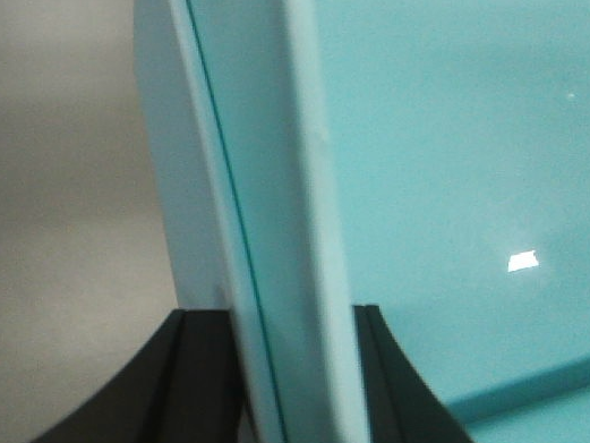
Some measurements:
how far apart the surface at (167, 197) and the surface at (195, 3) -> 9 cm
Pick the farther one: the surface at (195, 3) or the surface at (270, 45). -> The surface at (195, 3)
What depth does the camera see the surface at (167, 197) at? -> 19 cm
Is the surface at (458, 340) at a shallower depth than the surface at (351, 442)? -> No
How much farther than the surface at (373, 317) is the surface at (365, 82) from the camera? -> 9 cm
